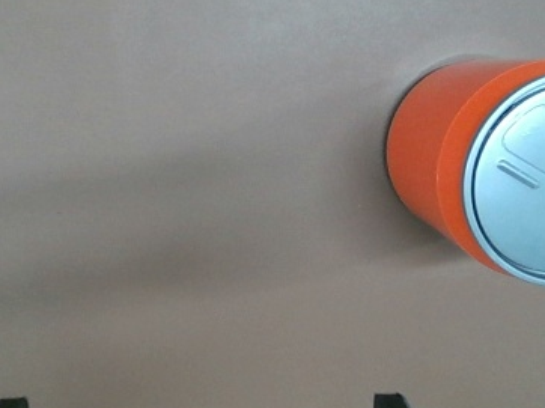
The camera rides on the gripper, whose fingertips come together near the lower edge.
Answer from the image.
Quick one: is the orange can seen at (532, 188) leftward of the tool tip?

No

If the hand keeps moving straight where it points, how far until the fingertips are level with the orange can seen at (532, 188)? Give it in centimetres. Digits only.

27.0

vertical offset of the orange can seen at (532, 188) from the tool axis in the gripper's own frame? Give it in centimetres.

3.1 up

